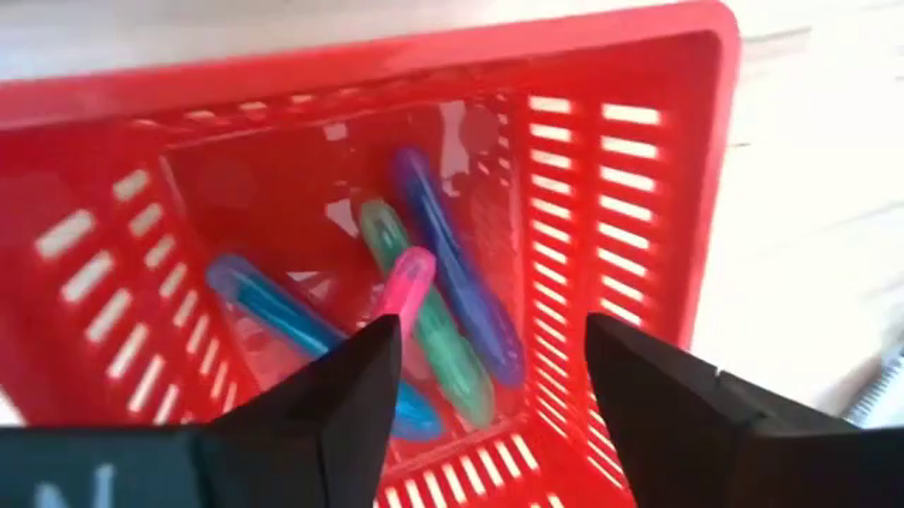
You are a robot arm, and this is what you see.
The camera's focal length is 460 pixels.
How far should the end effector advance along its axis to be level with the blue marker at (283, 332)?
6 millimeters
how far do the fingers have to go forward to get to the green marker at (430, 332)
16 millimeters
Sighting down the gripper, is the pink marker at (410, 282) within 10 millimeters of that line? Write 1 for yes and 0 for no.
0
What's the vertical misalignment between the gripper heading and the purple marker at (452, 261), seen in the wrist cam?
Up 11 millimeters
How far must I translate sideways so my jaws align with the blue marker at (283, 332)?
Left 54 millimeters
Sideways adjustment for the green marker at (430, 332)?
Left 17 millimeters
